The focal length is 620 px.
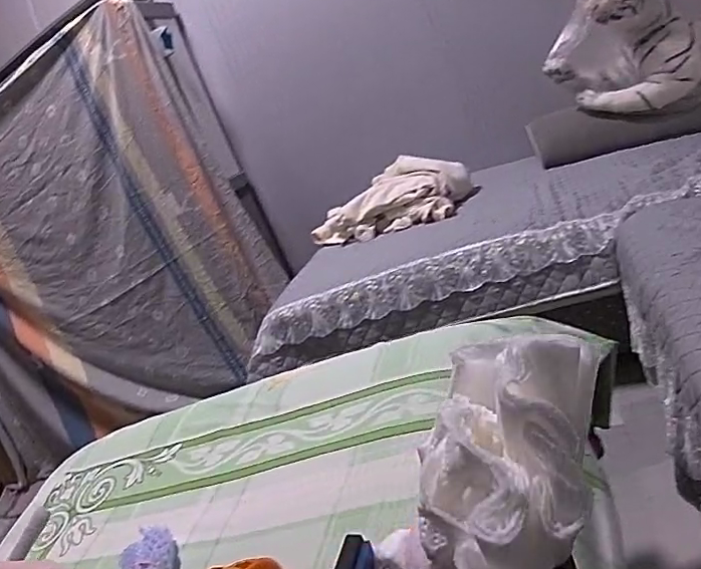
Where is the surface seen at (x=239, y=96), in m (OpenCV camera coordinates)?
(-0.466, -0.771, 2.423)

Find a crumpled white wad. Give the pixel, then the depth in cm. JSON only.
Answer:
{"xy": [507, 484], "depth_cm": 9.1}

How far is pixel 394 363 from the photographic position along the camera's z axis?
68.3 cm

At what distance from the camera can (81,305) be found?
229.5 cm

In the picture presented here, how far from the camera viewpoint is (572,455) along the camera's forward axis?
94mm

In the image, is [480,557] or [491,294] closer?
[480,557]

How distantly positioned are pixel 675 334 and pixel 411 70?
67.50 inches

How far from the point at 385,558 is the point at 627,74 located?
6.928 ft

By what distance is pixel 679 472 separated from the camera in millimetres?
782

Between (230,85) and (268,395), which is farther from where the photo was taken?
(230,85)

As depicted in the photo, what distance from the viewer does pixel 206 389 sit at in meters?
2.297

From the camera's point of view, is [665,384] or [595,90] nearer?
[665,384]

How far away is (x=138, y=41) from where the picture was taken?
1973 mm

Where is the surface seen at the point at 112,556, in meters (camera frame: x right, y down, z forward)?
(-0.266, 0.275, 0.582)

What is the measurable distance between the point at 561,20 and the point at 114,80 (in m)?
1.572

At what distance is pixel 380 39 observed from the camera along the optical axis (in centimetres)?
222.0

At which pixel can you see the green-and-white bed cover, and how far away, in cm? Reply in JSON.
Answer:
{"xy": [296, 464], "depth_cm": 58.7}

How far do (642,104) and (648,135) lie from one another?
112 millimetres

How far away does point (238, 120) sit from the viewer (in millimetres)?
2459
